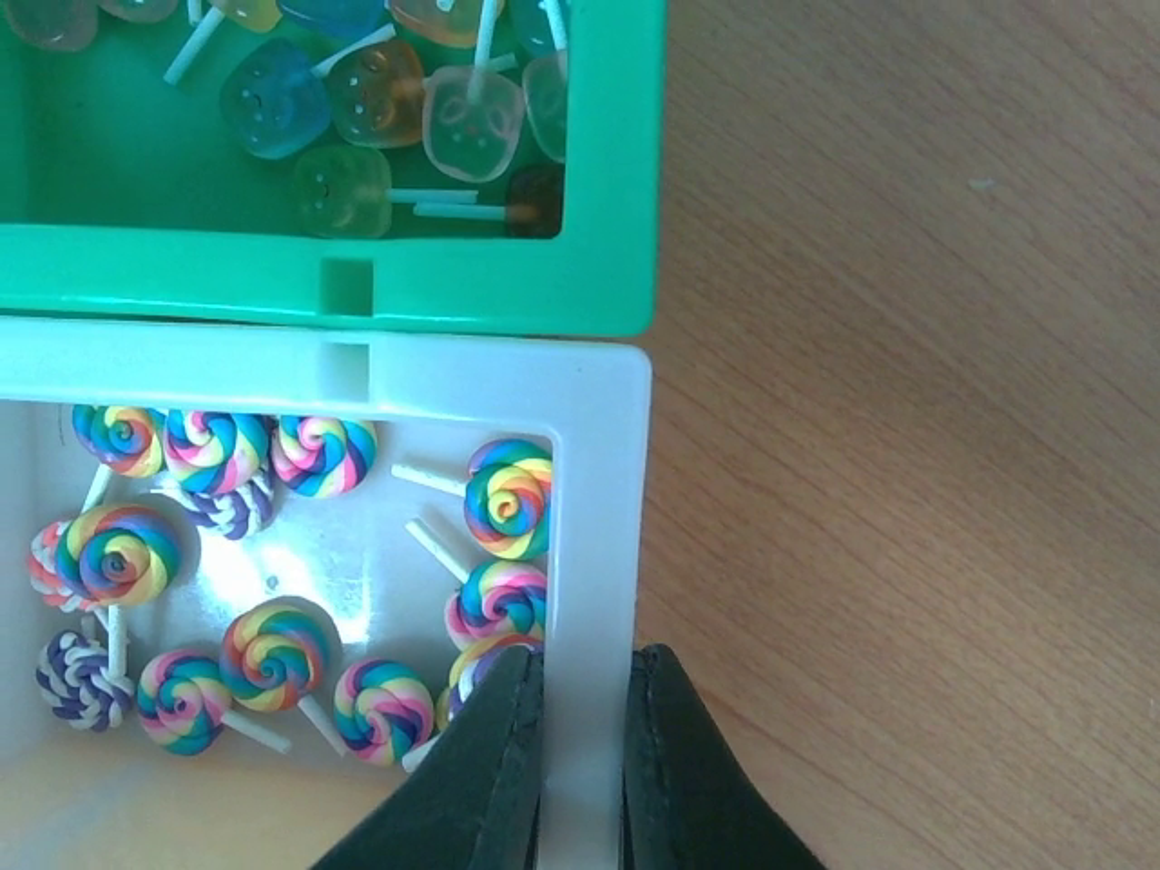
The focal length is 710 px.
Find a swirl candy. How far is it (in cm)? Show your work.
Position in the image: (323, 454)
Endpoints: (272, 457), (374, 457)
Span in the image = 374 - 272 = 102 px
True span ≈ 2.3 cm
Distance = focal length · true span / span in the image = 710 · 2.3 / 102 = 16.0 cm
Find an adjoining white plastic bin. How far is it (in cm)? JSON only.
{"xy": [86, 798], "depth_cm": 16.3}
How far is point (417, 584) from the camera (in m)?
0.16
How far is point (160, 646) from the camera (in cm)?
17.5
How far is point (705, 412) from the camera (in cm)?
15.5
